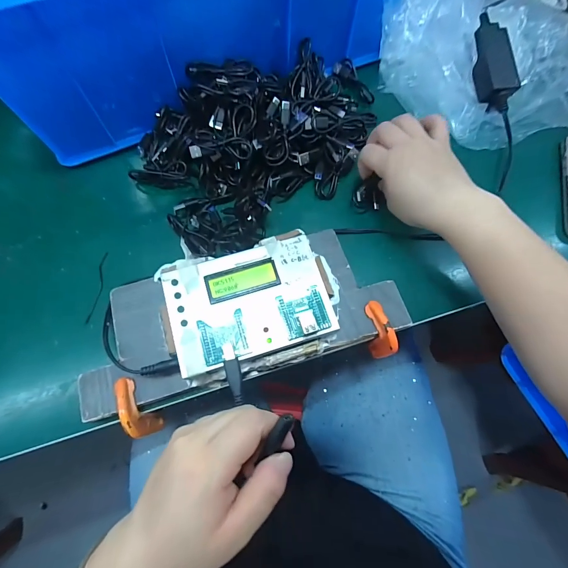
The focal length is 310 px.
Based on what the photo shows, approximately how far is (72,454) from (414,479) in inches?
37.53

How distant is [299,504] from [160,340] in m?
0.20

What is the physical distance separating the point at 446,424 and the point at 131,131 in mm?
1123

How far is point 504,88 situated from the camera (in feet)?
1.28

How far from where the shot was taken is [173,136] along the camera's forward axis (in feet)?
1.19

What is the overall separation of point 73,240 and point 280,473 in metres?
0.32

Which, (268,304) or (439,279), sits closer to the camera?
(268,304)

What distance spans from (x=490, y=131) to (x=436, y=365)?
80.3 centimetres

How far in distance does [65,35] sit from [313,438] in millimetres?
528

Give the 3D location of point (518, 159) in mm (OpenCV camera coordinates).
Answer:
(332, -175, 445)

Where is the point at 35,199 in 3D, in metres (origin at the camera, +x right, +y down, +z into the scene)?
(-0.298, -0.101, 0.377)

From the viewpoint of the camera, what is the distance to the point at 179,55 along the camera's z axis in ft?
1.10

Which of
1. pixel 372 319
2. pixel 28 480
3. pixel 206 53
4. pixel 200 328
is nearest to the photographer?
pixel 200 328

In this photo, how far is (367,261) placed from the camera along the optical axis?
0.35m

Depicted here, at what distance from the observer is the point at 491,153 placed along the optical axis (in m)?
0.41

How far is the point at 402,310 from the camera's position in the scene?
311mm

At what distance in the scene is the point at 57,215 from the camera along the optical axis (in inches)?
14.33

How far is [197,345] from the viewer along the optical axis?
0.885 feet

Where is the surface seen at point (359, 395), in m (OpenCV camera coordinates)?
(0.109, 0.161, 0.455)

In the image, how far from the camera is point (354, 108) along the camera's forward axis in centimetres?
39.4

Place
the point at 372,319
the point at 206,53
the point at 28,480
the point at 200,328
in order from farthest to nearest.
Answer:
the point at 28,480 > the point at 206,53 > the point at 372,319 > the point at 200,328

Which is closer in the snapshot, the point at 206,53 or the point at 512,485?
the point at 206,53

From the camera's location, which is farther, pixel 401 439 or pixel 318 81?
pixel 401 439
